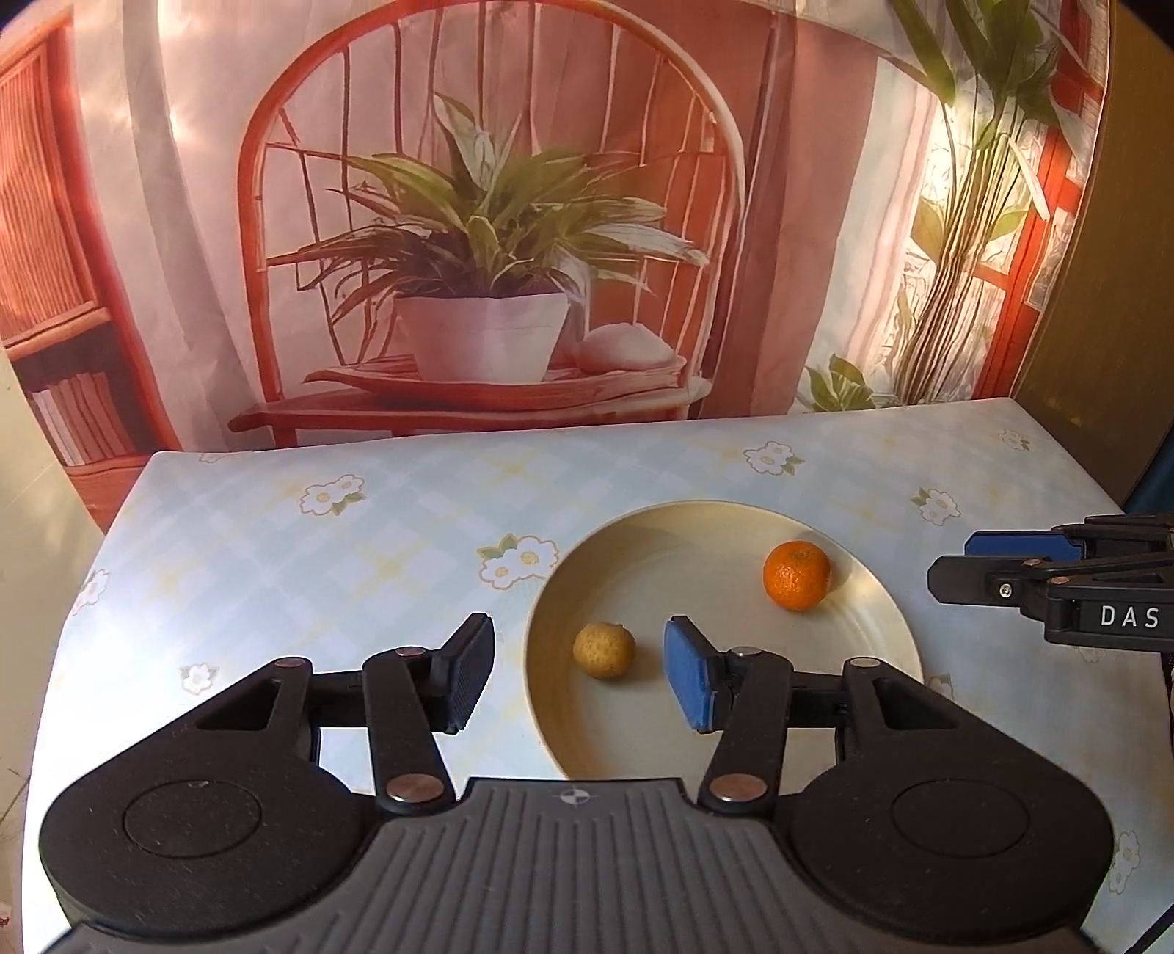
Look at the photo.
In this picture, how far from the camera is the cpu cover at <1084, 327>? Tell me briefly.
I can't see the cpu cover here.
Measure the width of the small brown fruit from the image. Tell me briefly.
Just about 3 centimeters.
At which pixel can you see a cream plate, and how far away, in cm?
<866, 610>, 27 centimeters
Locate the orange with one point.
<797, 574>
